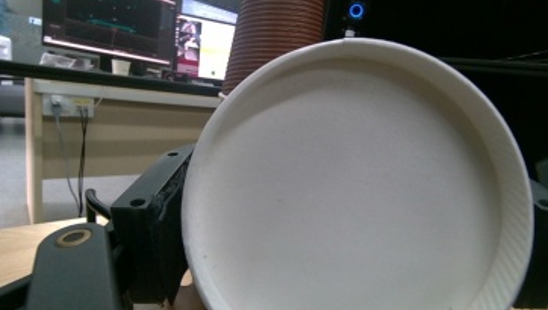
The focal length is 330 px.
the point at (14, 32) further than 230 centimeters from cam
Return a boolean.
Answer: false
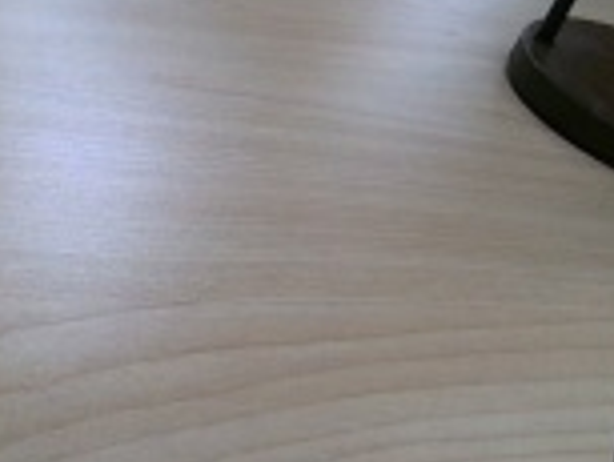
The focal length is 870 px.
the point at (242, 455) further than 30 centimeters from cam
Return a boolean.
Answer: false
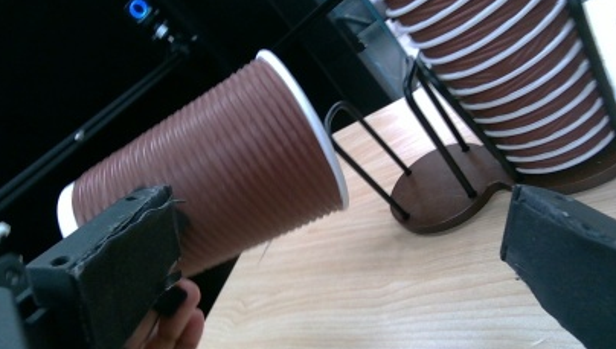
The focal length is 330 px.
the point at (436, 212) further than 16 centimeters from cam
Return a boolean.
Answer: true
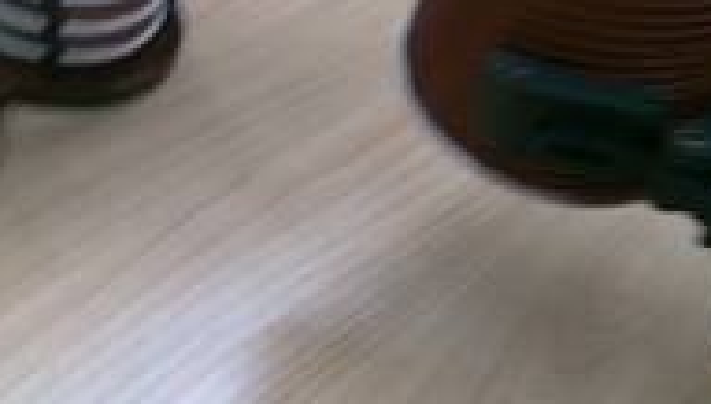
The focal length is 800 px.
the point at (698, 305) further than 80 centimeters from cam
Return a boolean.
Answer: false
